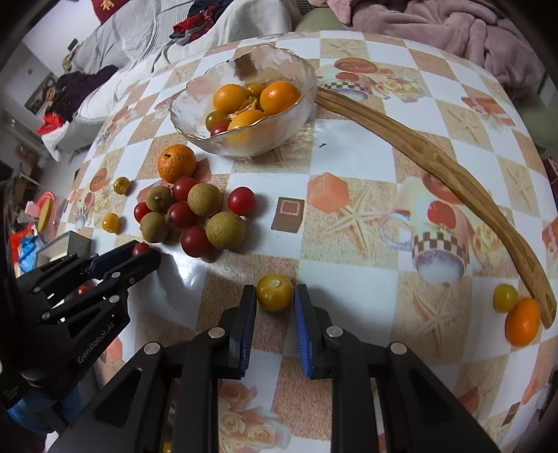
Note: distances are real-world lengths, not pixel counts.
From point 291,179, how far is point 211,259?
0.274ft

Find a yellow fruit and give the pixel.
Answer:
[505,297]

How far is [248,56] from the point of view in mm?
157

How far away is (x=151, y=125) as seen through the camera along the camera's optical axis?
0.235 meters

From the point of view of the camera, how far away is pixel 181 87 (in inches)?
9.84

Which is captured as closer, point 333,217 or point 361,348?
point 361,348

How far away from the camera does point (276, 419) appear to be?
0.108m

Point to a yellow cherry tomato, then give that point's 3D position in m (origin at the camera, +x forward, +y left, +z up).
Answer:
(274, 292), at (0.116, -0.001, -0.030)

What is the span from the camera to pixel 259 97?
0.169m

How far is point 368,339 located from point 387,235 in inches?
2.71

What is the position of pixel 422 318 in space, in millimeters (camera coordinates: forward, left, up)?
(107, -95, -52)

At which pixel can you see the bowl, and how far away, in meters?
(296,118), 0.131 meters

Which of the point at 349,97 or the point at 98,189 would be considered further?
the point at 98,189

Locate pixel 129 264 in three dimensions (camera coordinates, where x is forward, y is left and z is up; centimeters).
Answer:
(13.1, 10.6, -2.0)

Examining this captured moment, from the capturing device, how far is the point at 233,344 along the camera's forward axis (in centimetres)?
7.1

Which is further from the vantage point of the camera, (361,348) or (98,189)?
(98,189)

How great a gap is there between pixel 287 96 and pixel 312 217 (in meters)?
0.102

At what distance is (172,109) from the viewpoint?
0.482 feet

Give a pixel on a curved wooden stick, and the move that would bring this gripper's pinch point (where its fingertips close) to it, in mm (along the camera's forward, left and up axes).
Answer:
(453, 181), offset (-14, -135, 79)

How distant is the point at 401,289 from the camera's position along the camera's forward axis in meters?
0.116

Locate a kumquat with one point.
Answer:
(523, 322)
